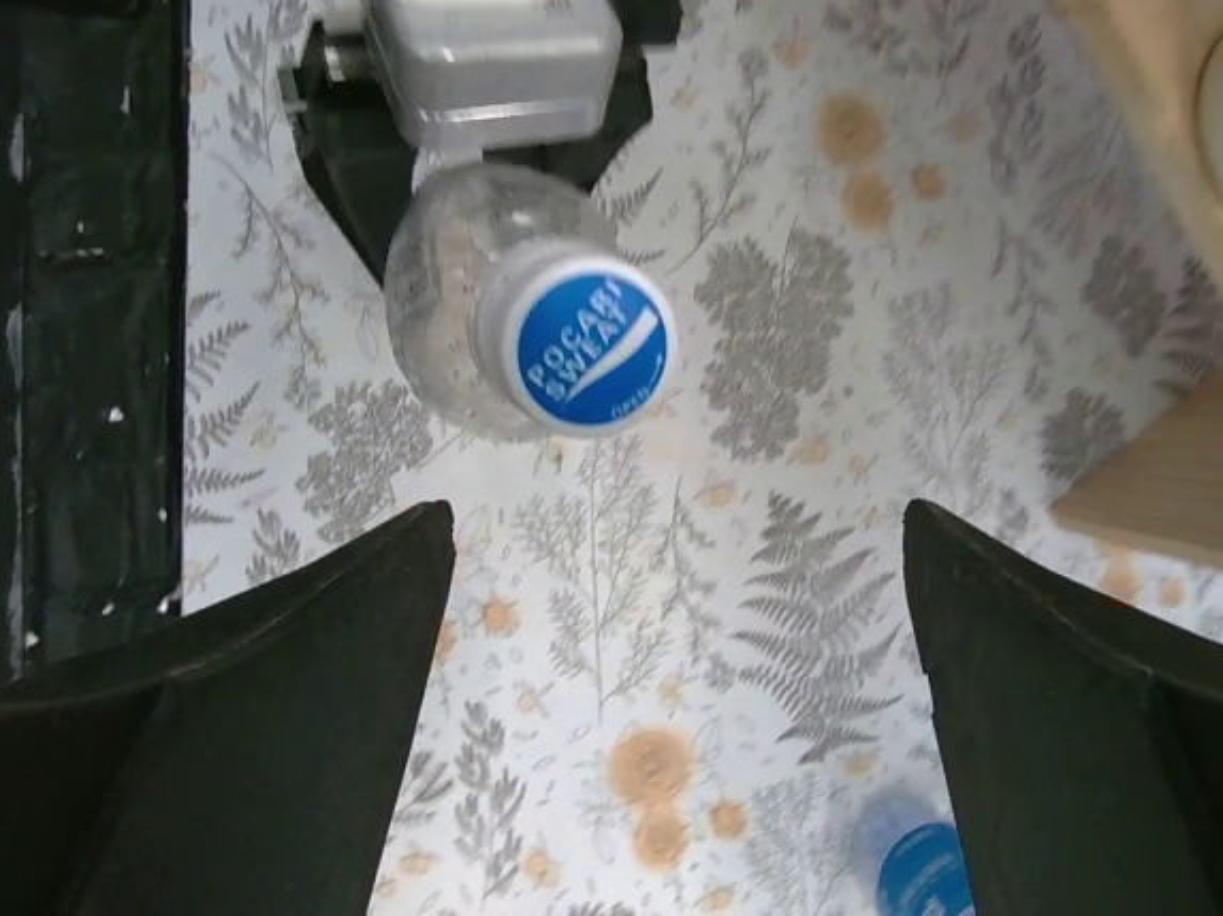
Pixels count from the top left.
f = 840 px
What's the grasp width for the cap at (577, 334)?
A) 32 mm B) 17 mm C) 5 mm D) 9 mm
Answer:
A
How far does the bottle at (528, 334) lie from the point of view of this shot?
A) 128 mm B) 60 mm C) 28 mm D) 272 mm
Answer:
A
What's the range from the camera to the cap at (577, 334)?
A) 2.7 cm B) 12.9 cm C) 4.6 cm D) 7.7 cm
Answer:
B
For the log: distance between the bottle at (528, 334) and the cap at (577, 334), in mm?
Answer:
7 mm
